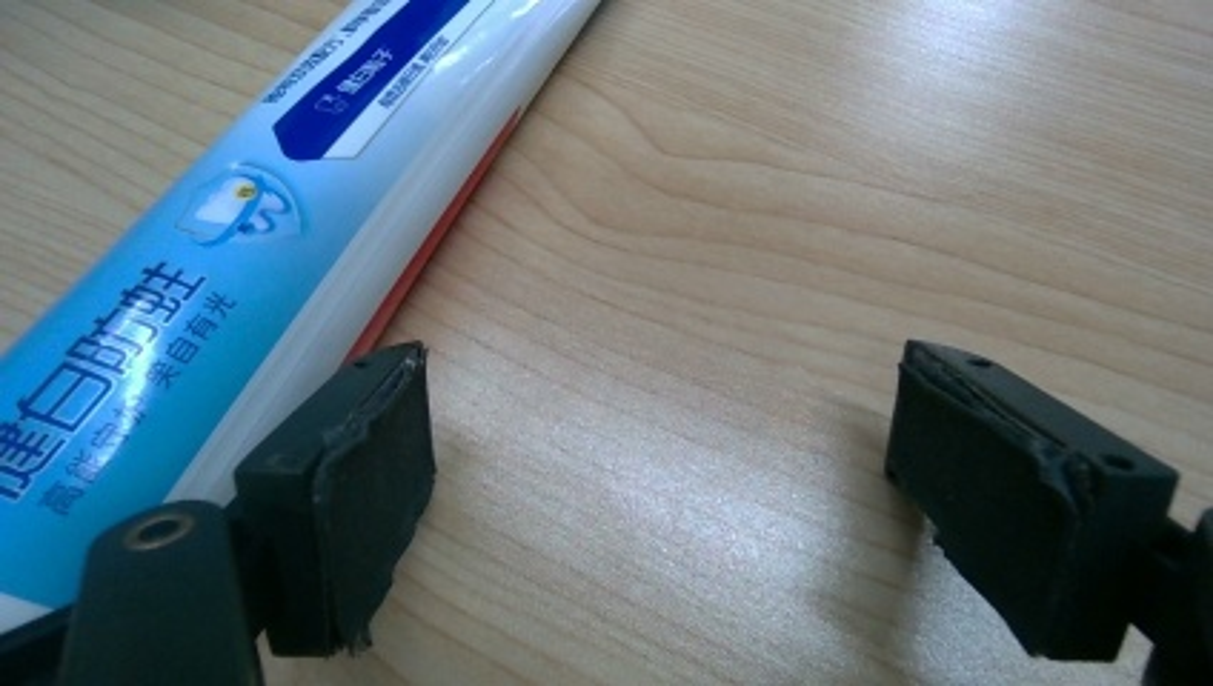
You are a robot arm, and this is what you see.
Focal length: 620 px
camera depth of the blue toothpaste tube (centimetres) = 9.0
